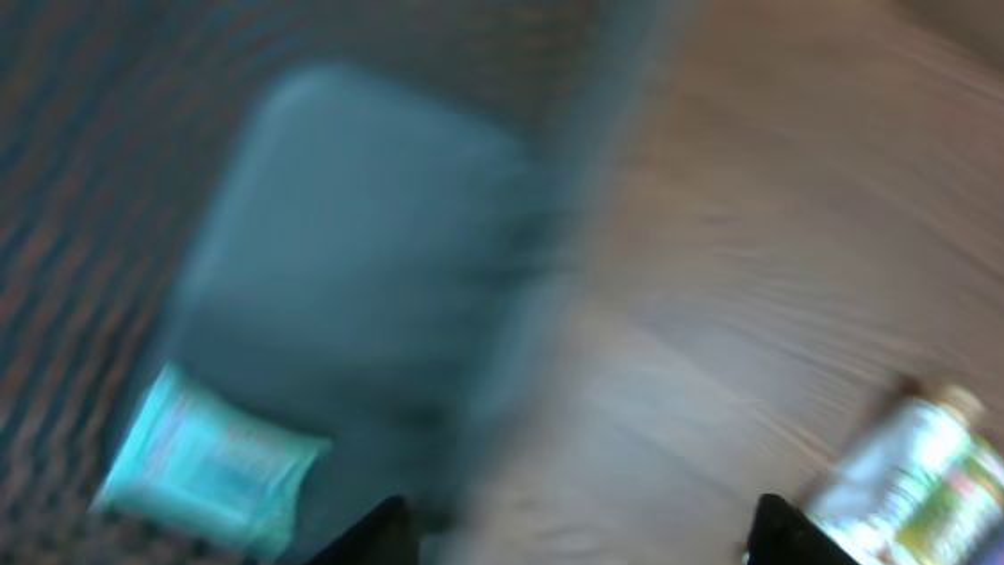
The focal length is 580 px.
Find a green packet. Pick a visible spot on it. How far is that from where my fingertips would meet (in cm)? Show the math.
Where the fingertips would meet: pixel (567, 527), depth ≈ 9.5 cm
Green packet: pixel (211, 466), depth ≈ 41.5 cm
Forward = object depth - fingertip depth = 41.5 - 9.5 = 32.0 cm
Right of the fingertips ≈ -26.1 cm
Down from the fingertips ≈ 7.0 cm
Straight-line distance = √(forward² + right² + down²) = √(32.0² + (-26.1)² + 7.0²) = 41.9 cm
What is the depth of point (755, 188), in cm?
49.1
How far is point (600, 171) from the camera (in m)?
0.483
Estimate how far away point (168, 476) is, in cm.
41.2
